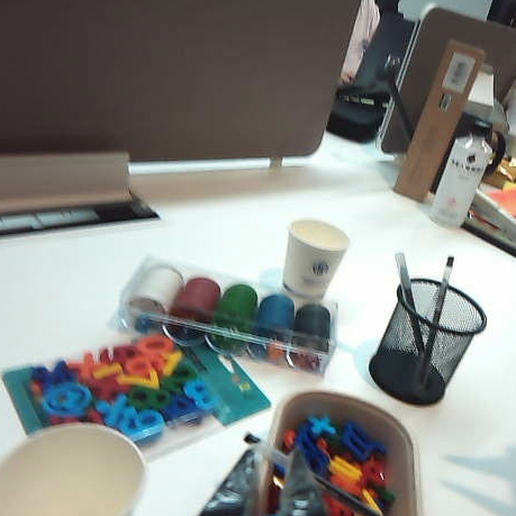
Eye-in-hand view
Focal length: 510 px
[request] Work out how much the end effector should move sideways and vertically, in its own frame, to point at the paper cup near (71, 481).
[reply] left by 13.7 cm / down by 17.3 cm
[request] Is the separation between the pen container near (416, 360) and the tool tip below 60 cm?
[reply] yes
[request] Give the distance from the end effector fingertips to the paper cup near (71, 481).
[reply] 25.7 cm
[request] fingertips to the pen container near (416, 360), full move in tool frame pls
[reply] right by 9.6 cm / down by 23.5 cm / forward by 31.9 cm
